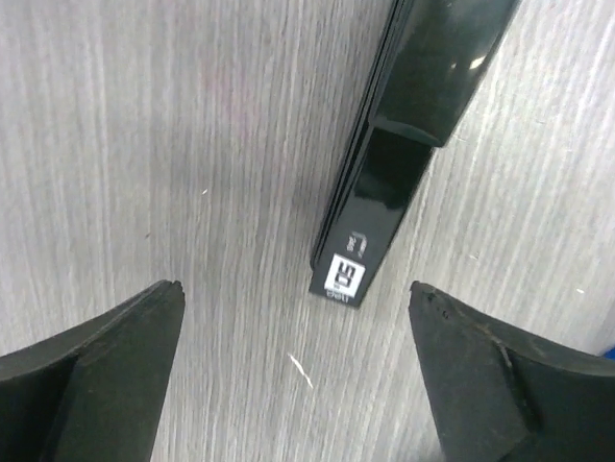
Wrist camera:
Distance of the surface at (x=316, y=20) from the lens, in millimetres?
Around 170 mm.
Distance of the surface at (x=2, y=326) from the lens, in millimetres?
Around 257 mm.
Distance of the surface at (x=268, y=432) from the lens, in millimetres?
Around 251 mm.
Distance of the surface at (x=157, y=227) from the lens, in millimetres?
Around 215 mm.
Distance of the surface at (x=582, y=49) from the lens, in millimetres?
Around 159 mm.
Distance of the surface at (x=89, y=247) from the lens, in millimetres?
Around 226 mm.
